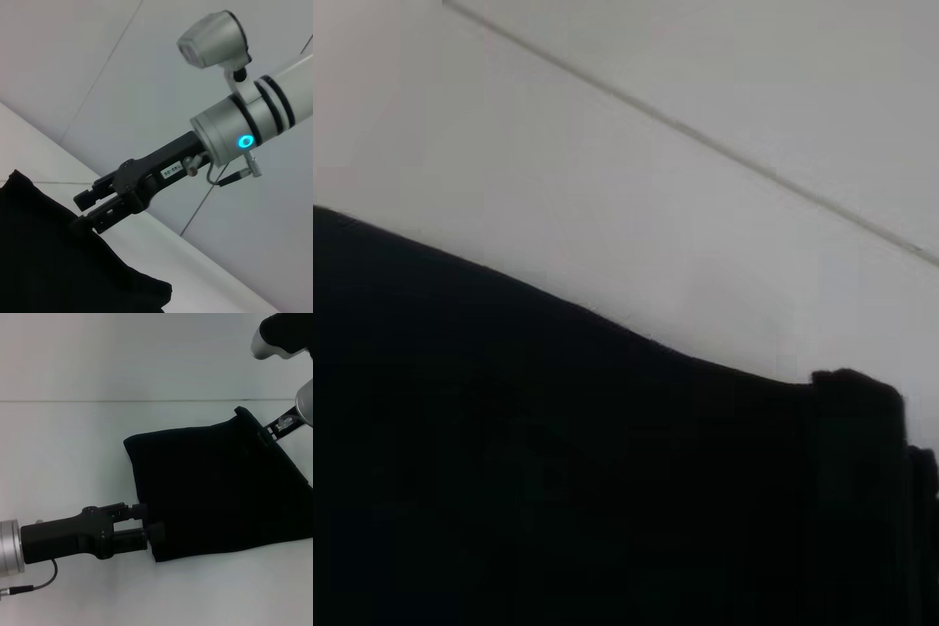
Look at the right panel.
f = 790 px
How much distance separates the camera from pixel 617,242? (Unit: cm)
31.3

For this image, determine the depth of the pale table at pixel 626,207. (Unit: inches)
12.6

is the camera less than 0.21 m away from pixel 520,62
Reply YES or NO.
NO

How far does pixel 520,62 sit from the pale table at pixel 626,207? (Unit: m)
0.090

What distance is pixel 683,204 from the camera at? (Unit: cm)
32.4

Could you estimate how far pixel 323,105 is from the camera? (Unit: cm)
33.4

